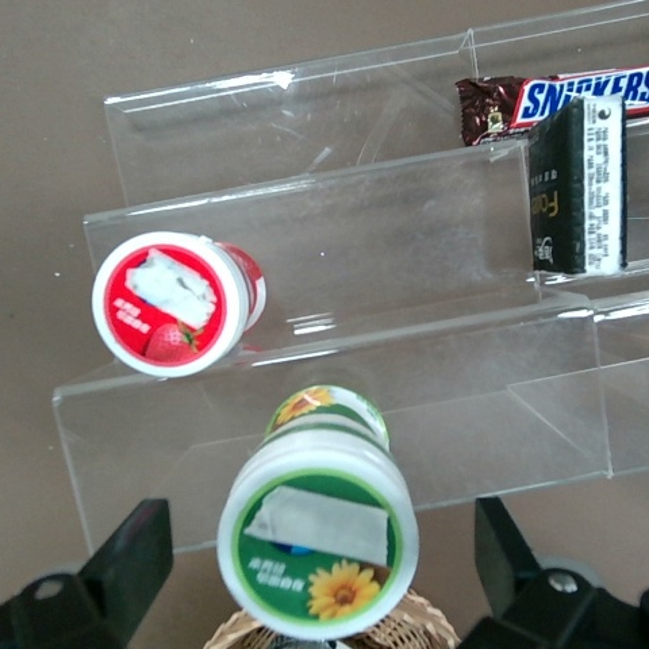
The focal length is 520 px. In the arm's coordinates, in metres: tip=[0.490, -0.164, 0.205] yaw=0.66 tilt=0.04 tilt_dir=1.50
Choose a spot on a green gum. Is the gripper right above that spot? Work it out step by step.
Green gum: at (317, 548)
Spot straight below the gripper: (325, 504)
Error right in the image ≈ -0.001 m
Error up in the image ≈ -0.003 m
Image right, in the arm's axes = (cos(yaw), sin(yaw)) = (cos(0.66), sin(0.66)) = (0.790, 0.613)
Image up, in the arm's axes = (-sin(yaw), cos(yaw)) = (-0.613, 0.790)
Move = error right · image right + error up · image up = -0.001 · (0.790, 0.613) + (-0.003) · (-0.613, 0.790) = (0.001, -0.003) m
New position = tip + move = (0.490, -0.164) + (0.001, -0.003) = (0.491, -0.167) m
Distance to move = √(0.001² + (-0.003)²) = 0.003 m
Lined up (within 0.02 m)? 0.003 < 0.02, so yes
